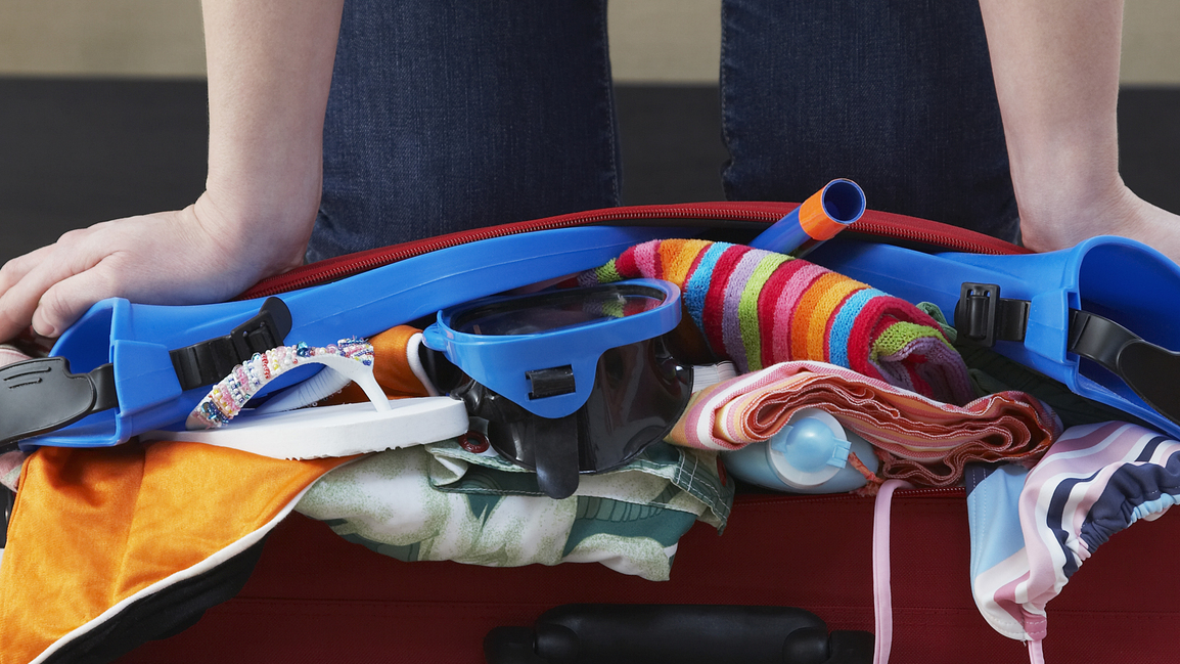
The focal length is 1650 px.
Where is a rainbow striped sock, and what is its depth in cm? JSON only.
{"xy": [795, 314], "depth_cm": 88.7}
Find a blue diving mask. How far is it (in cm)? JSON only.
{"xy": [565, 373], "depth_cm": 80.5}
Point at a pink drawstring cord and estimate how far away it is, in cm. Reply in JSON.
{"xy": [878, 662], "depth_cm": 85.9}
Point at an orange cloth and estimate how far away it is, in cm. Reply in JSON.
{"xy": [136, 523], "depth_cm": 81.5}
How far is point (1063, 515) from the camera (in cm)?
78.9
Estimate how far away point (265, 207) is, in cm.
96.8
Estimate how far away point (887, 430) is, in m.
0.830
